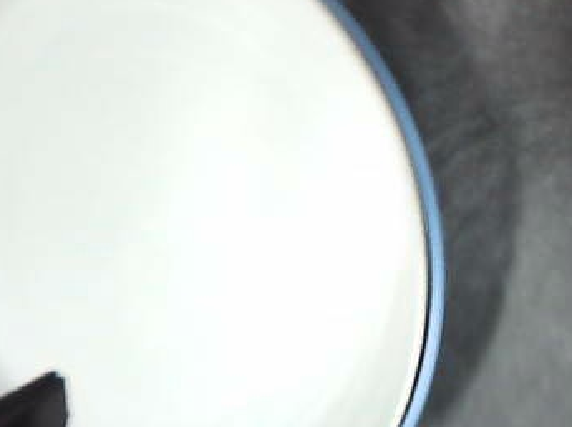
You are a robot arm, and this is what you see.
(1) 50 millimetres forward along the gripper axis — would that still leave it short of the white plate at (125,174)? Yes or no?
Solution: yes
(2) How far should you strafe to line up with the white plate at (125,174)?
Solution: left: 0.068 metres
